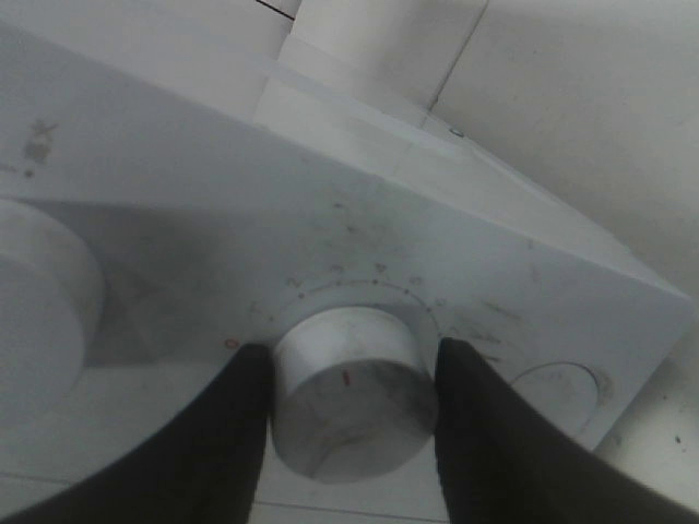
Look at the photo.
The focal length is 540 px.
Query: Depth reading at the point at column 544, row 424? Answer in a sentence.
Result: The depth of the point at column 544, row 424 is 3.3 in.
Query: Please tell me the depth of the point at column 654, row 179 as seen from the camera. Answer in a sentence.
Result: The depth of the point at column 654, row 179 is 8.0 in.
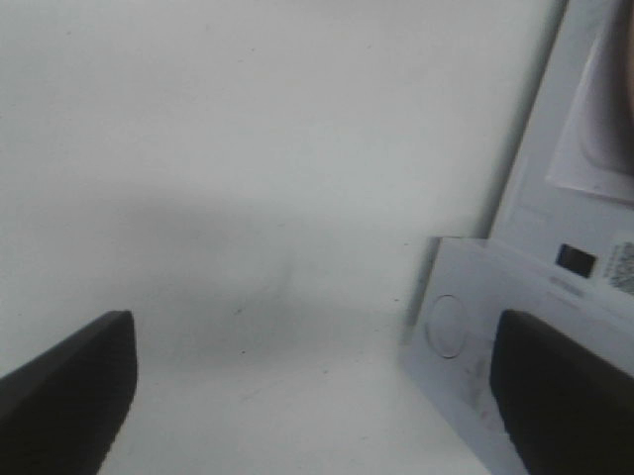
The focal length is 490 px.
Query: Depth reading at the point at column 613, row 62? Answer in a sentence.
Result: The depth of the point at column 613, row 62 is 10.9 in.
Query: Please tell me the depth of the point at column 149, row 429 as seen from the camera. Answer in a sentence.
Result: The depth of the point at column 149, row 429 is 11.7 in.
